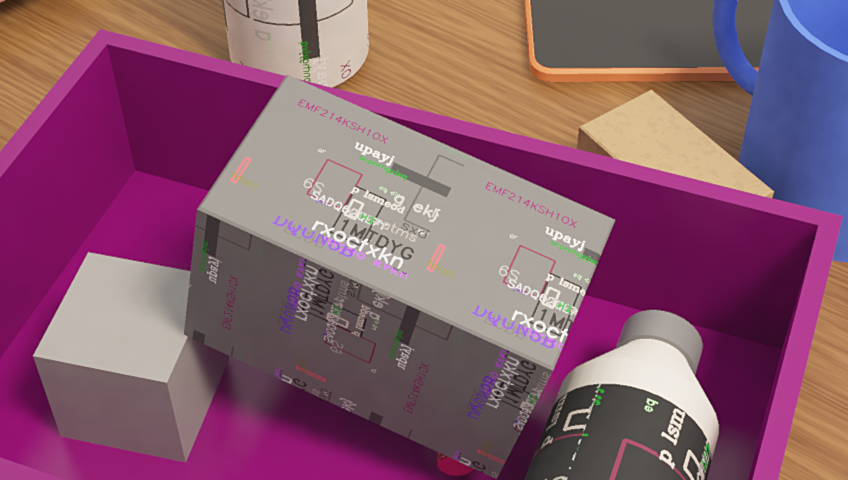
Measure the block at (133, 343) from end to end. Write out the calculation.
Physical size: about 6.9 cm
Edges: (112, 446), (150, 264)
Size in pixels = sqrt((150 - 112)^2 + (446 - 264)^2) = 186 px
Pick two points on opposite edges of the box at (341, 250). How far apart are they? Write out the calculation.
Physical size: about 12.0 cm
Edges: (210, 190), (560, 351)
Size in pixels = sqrt((560 - 210)^2 + (351 - 190)^2) = 385 px
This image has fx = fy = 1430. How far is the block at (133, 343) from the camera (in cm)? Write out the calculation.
Distance from the camera = focal length * physical size / size in pixels = 1430 * 6.9 / 186 = 53.0 cm
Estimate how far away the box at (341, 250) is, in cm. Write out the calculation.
Distance from the camera = focal length * physical size / size in pixels = 1430 * 12.0 / 385 = 44.6 cm
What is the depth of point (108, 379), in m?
0.497
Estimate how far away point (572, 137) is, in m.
0.644
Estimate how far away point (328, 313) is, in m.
0.457
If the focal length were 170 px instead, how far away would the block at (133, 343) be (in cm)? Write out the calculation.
Distance from the camera = focal length * physical size / size in pixels = 170 * 6.9 / 186 = 6.3 cm
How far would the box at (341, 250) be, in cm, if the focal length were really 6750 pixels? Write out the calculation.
Distance from the camera = focal length * physical size / size in pixels = 6750 * 12.0 / 385 = 210.4 cm
